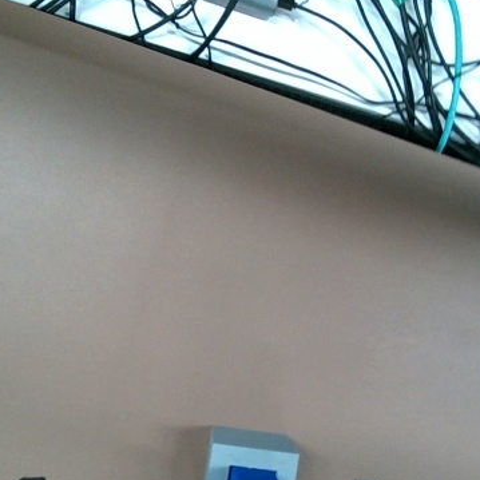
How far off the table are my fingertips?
44.7 centimeters

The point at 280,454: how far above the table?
8.0 centimeters

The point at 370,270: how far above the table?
0.0 centimeters

